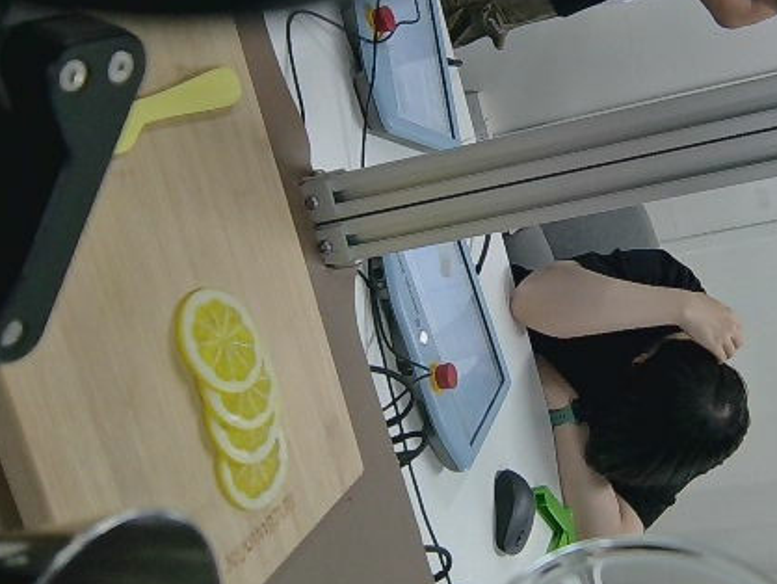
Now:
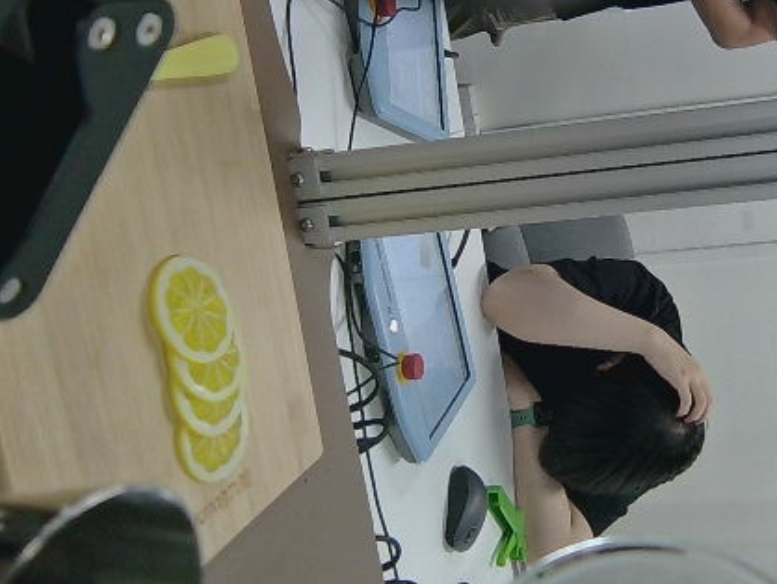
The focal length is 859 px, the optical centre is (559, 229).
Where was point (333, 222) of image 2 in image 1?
[352, 241]
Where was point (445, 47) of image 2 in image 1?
[448, 56]
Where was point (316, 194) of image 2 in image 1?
[332, 215]
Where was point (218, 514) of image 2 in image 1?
[265, 539]
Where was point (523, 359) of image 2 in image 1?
[556, 358]
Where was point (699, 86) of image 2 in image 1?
[707, 69]
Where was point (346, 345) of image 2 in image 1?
[378, 361]
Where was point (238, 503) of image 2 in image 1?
[284, 526]
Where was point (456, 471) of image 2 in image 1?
[500, 476]
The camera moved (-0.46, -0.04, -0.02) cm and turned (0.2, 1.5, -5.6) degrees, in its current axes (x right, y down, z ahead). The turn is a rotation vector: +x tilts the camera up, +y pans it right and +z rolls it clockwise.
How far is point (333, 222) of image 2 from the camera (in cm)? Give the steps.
Match in image 1: (352, 241)
Lens distortion: small
Corrected for the turn = (352, 241) rotated by (-0.2, -1.5, 5.6) degrees = (328, 223)
Parallax in x = 328 − 333 = -5 px, too small to triangulate
Depth ≈ 60.4 cm
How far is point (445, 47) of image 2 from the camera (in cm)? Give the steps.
Match in image 1: (448, 56)
Lens distortion: small
Corrected for the turn = (448, 56) rotated by (-0.2, -1.5, 5.6) degrees = (443, 47)
Parallax in x = 443 − 445 = -2 px, too small to triangulate
Depth ≈ 119.0 cm
